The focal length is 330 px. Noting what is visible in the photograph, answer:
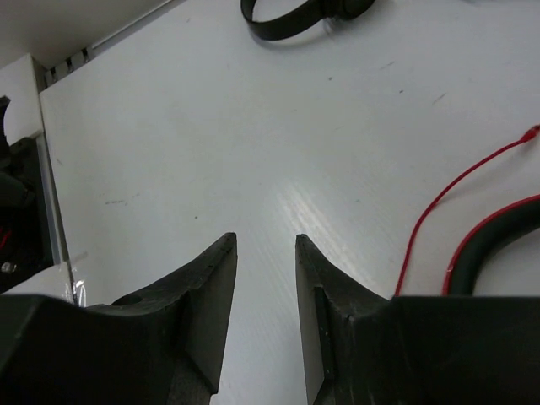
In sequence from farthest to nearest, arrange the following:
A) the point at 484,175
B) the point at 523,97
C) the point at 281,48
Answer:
the point at 281,48, the point at 523,97, the point at 484,175

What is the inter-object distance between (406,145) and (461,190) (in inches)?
2.29

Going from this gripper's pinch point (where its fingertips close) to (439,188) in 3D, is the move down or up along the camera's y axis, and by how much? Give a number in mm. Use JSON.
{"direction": "up", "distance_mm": 28}

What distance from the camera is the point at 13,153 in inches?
16.07

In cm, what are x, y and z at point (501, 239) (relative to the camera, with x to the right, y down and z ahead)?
(13.9, 2.4, 20.3)

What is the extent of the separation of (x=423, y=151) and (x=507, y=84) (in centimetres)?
9.7

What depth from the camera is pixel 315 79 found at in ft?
1.13

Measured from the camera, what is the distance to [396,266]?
243mm

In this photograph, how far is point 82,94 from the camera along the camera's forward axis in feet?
1.46

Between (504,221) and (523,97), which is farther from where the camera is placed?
(523,97)

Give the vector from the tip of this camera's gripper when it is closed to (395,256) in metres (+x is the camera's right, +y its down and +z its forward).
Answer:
(0.094, 0.023, 0.097)

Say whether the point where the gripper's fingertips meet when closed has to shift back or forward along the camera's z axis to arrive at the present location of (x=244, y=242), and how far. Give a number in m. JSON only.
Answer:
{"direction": "forward", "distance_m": 0.135}

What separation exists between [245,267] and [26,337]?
0.25 metres

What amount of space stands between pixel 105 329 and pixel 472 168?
0.28 m

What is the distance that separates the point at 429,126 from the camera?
11.30 inches

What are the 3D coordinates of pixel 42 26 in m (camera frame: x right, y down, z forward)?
(-0.356, -0.263, 0.497)

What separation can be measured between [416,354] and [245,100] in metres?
0.35

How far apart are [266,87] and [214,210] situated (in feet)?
0.49

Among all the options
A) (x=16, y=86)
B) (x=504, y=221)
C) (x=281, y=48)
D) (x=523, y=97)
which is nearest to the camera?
(x=504, y=221)

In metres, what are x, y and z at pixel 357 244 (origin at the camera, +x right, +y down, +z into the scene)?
(0.062, 0.034, 0.258)

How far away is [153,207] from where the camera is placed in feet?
1.07

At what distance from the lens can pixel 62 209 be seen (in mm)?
359

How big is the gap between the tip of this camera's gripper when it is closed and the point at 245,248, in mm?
136

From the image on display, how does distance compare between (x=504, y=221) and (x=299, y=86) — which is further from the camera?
(x=299, y=86)

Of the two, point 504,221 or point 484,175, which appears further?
point 484,175

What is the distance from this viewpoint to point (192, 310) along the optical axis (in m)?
0.07

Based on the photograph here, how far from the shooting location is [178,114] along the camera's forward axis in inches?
14.80
